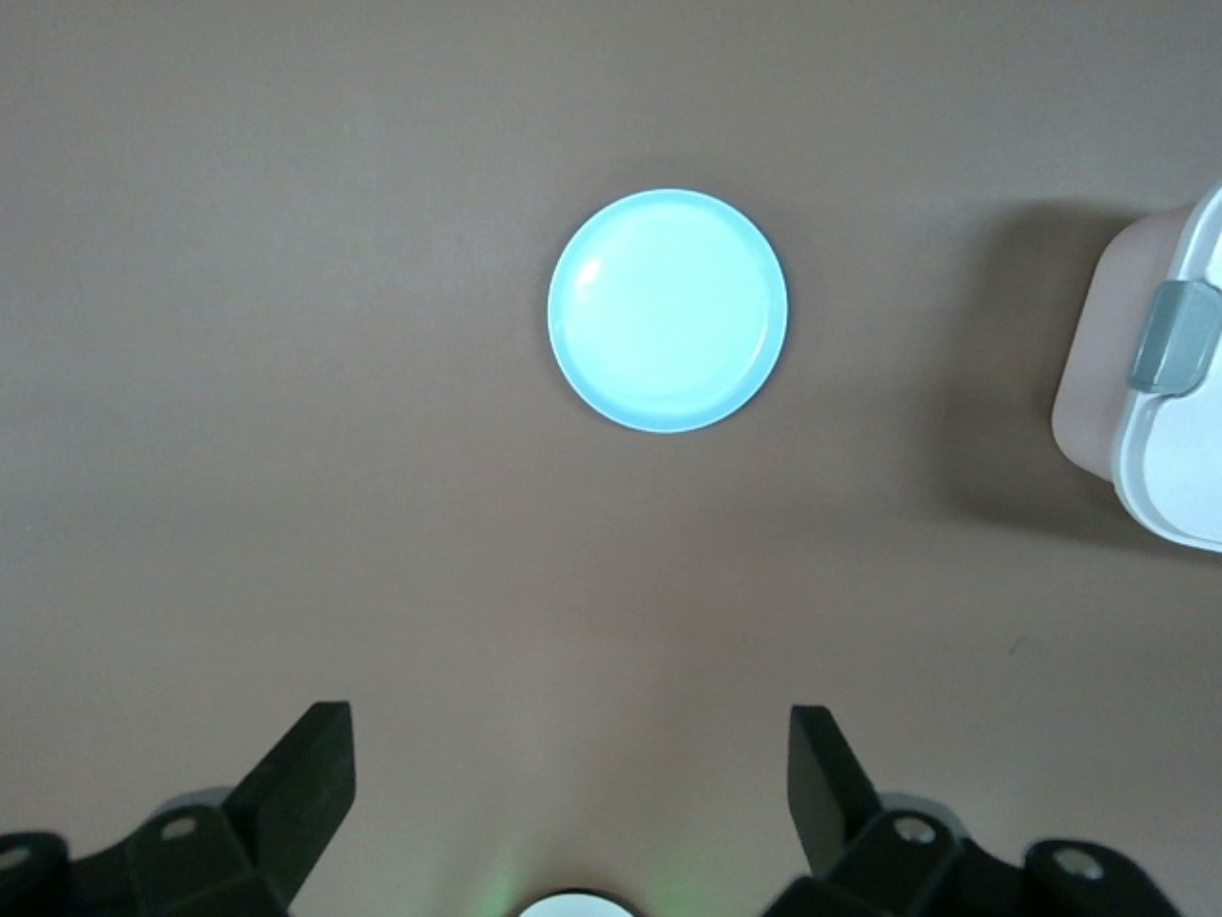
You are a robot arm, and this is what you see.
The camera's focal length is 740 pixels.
Prompt: Looking at the picture, what's the actual width of the light blue plate near (669,310)? Tell me briefly.
Response: 0.184 m or so.

Prompt: Depth reading at the light blue plate near (669,310)? Tell me briefly.
Response: Close to 0.586 m.

